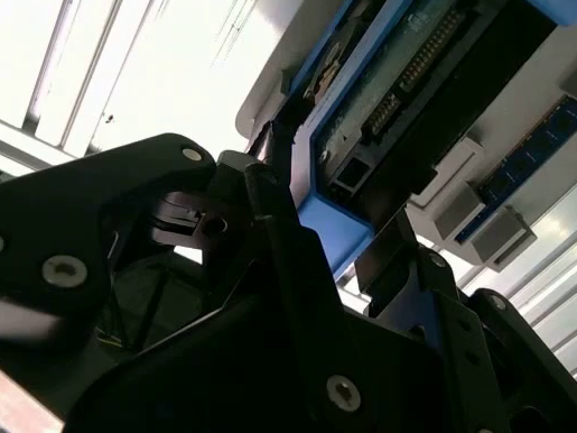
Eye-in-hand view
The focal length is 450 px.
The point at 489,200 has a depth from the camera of 0.273m.
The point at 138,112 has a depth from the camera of 0.274m.
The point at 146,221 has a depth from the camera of 0.100m.
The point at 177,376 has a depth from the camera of 0.064m.
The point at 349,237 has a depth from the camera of 0.121m.
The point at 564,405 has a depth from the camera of 0.091m.
